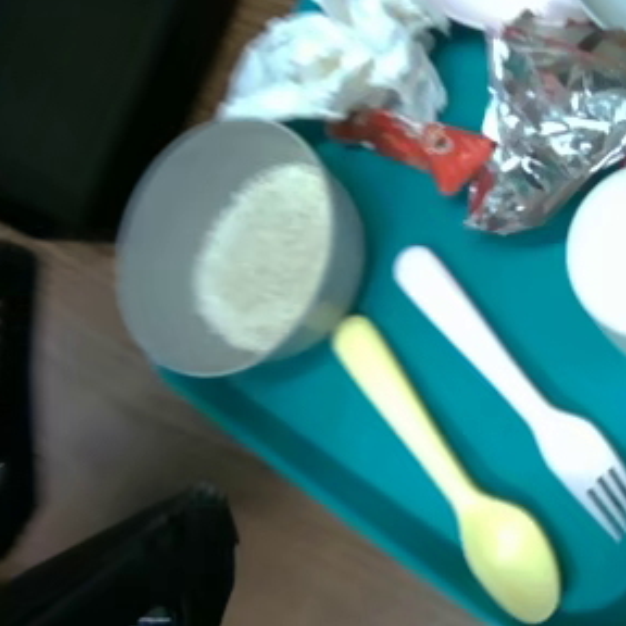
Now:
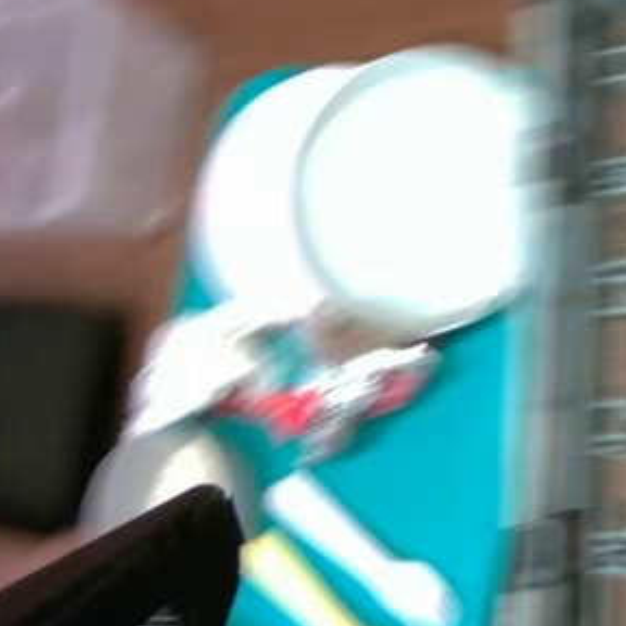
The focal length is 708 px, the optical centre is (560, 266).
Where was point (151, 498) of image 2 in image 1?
[218, 219]
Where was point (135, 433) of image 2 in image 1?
[231, 115]
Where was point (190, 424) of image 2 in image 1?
[300, 135]
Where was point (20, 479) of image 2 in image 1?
[37, 154]
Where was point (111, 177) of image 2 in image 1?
out of view
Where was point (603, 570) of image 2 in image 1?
out of view
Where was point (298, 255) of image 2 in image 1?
out of view
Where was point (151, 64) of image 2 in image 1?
out of view
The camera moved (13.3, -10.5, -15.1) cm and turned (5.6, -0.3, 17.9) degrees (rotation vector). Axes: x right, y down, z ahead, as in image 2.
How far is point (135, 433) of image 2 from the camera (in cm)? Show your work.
In image 1: (231, 115)
Lens distortion: small
Corrected for the turn = (231, 115) rotated by (-5.6, 0.3, -17.9) degrees = (219, 291)
Disparity in y = 291 - 433 = -142 px
Pixels from centre = 291 - 266 = 25 px
Depth = (focal length × move down - pixels from centre × move ahead) / disparity = (708 × (-10.5) - 25 × (-15.1)) / (-142) = (-7434 - (-377.5)) / (-142) = -7056.5 / (-142) = 49.7 cm
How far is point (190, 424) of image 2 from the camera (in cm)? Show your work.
In image 1: (300, 135)
Lens distortion: small
Corrected for the turn = (300, 135) rotated by (-5.6, 0.3, -17.9) degrees = (289, 289)
Disparity in y = 289 - 424 = -135 px
Pixels from centre = 289 - 266 = 23 px
Depth = (focal length × move down - pixels from centre × move ahead) / disparity = (708 × (-10.5) - 23 × (-15.1)) / (-135) = (-7434 - (-347.3)) / (-135) = -7086.7 / (-135) = 52.5 cm
